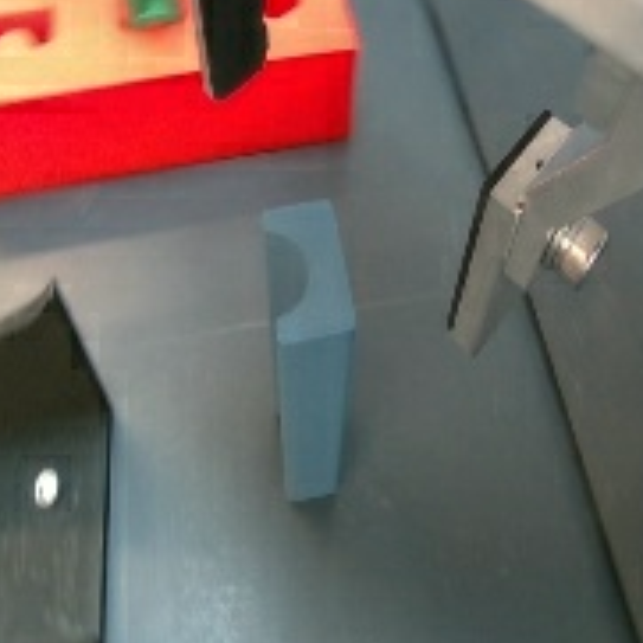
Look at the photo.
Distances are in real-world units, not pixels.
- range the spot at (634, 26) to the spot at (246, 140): 0.270 m
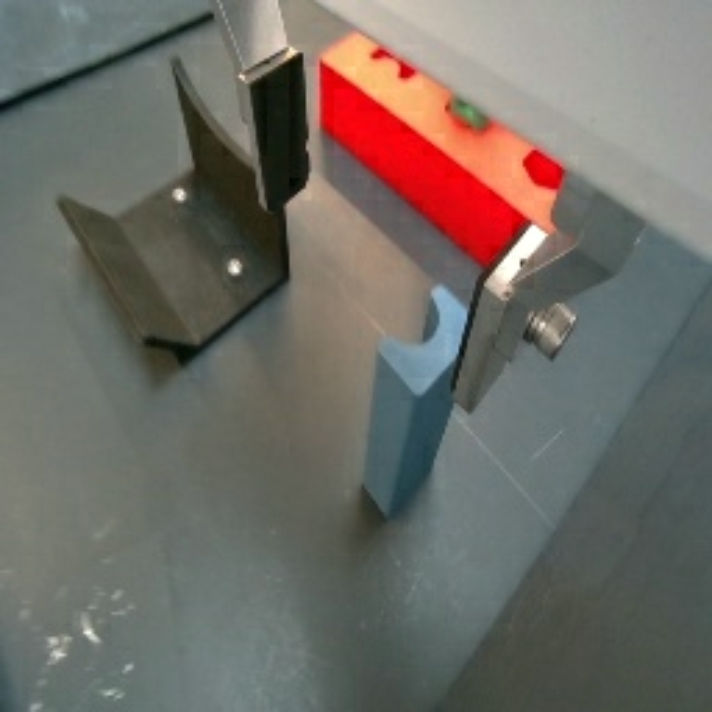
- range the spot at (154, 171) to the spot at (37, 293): 0.117 m
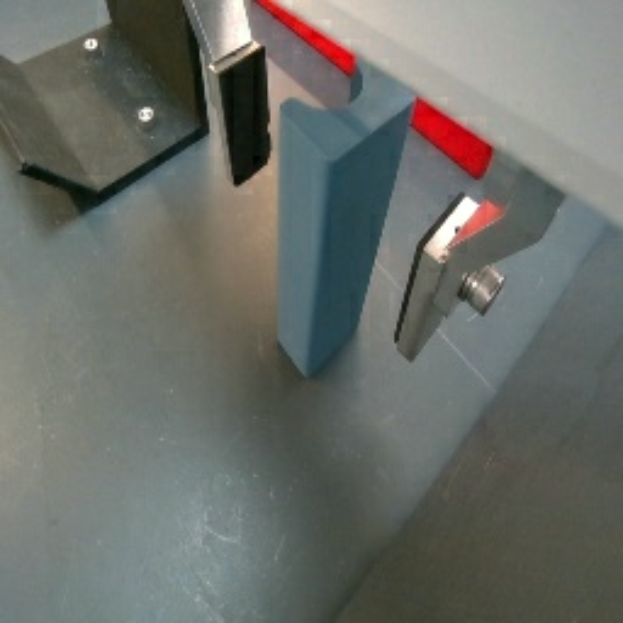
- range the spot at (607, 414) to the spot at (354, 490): 0.099 m
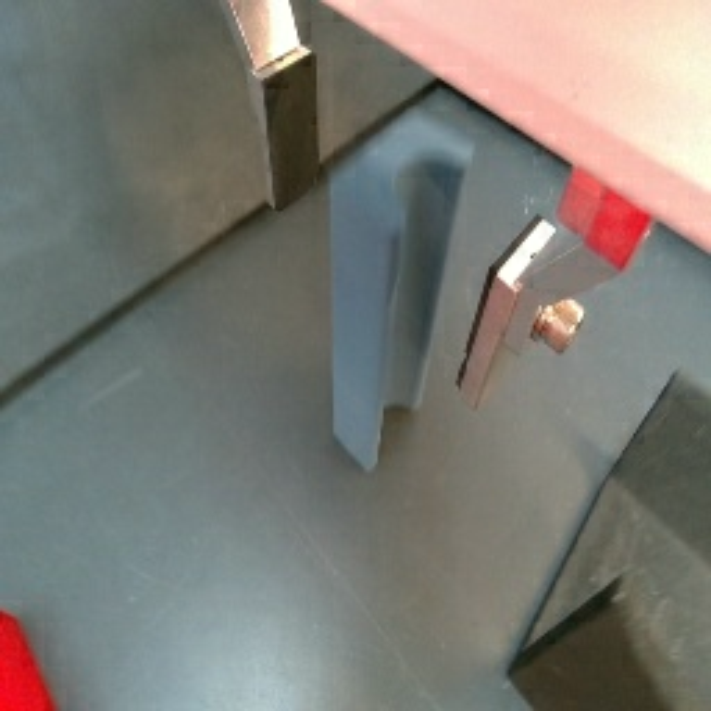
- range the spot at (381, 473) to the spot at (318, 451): 0.029 m
